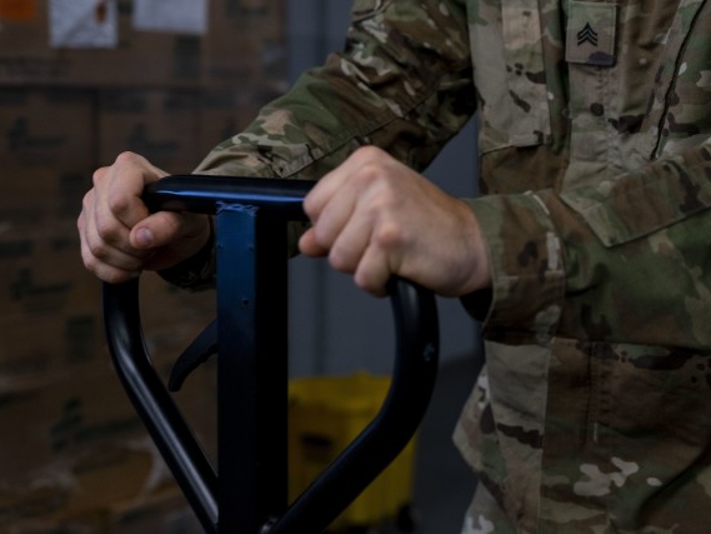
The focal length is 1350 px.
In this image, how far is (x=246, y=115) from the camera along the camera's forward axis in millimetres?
3432

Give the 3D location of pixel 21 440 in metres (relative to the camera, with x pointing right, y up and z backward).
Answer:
(-0.73, -0.38, -2.96)

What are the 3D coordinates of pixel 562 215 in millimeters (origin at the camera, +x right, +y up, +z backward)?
(154, 38, -997)

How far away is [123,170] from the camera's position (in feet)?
4.05

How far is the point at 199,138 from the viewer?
3.30m

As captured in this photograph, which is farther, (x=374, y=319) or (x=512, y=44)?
(x=374, y=319)

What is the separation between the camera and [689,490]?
4.62ft

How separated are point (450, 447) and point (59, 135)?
1.99m

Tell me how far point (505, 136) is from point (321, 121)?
212mm

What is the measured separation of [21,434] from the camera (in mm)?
2961

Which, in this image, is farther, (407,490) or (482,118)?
(407,490)

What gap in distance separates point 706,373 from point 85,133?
1.98 m

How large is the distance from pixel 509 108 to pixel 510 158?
0.06 m

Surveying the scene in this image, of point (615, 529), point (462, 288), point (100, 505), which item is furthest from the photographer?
point (100, 505)

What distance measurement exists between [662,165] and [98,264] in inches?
21.0

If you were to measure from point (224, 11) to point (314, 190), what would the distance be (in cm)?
245

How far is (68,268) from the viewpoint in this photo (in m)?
3.02

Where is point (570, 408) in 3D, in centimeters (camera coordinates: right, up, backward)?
(23, -15, -145)

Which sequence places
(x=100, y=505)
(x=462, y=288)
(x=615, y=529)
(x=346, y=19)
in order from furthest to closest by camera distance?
(x=346, y=19) → (x=100, y=505) → (x=615, y=529) → (x=462, y=288)

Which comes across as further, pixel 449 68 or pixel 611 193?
pixel 449 68

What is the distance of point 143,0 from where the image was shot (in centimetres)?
310

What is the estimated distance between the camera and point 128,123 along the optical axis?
3123 mm

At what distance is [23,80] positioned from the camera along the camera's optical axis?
2.86 m
